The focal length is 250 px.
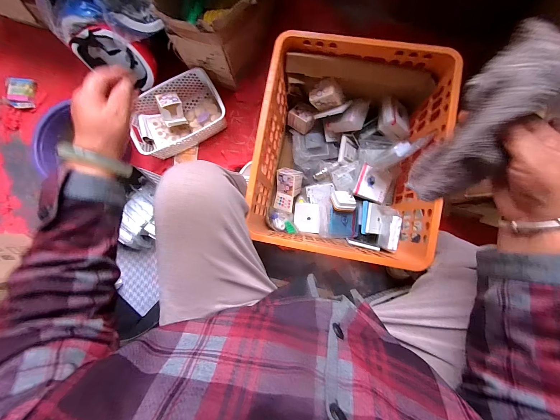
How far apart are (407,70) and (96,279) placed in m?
0.747

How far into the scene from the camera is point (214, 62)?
0.718 m

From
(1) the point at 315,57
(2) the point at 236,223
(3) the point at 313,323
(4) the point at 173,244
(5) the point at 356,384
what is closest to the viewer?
(5) the point at 356,384

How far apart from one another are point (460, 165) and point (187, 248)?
13.97 inches

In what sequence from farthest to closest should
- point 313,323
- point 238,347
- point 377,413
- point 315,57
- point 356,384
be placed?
point 315,57 > point 313,323 > point 238,347 > point 356,384 > point 377,413

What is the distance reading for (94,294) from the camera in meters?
0.292

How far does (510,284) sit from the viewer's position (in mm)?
251

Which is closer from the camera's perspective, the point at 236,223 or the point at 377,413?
the point at 377,413

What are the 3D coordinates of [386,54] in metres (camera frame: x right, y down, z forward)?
(0.238, -0.347, 0.551)

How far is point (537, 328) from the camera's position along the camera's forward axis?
0.754ft

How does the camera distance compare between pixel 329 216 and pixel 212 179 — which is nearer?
pixel 212 179

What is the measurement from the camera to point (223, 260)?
0.375 m

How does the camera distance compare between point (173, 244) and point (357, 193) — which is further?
point (357, 193)

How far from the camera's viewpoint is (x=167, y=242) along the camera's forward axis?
0.347 meters

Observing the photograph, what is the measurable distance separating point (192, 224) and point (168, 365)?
0.566ft

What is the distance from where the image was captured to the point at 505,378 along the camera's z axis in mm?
247

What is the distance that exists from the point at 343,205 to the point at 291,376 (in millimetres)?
541

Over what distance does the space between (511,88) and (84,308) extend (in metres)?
0.493

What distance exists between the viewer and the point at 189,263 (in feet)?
1.162

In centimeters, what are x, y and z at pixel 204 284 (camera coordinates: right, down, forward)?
(-11.2, 11.1, 36.8)

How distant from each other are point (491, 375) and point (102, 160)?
0.490 metres

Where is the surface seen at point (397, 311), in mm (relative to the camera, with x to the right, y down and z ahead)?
(193, 166, 403)

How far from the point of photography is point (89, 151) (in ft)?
0.948
